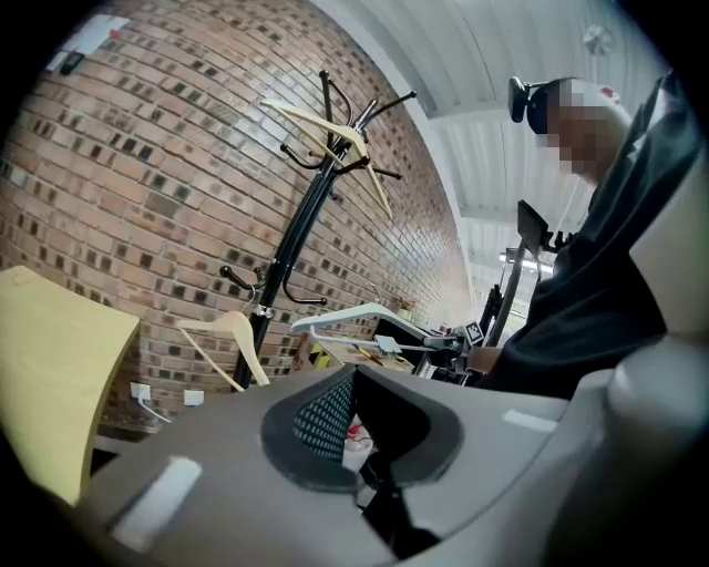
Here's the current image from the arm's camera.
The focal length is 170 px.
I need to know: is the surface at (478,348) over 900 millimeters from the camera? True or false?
false

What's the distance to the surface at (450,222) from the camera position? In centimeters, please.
Estimated at 186.7 centimeters.

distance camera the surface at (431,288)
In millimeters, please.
The depth is 1910 millimeters.

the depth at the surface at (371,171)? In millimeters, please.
418 millimeters or so.

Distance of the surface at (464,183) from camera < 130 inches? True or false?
true

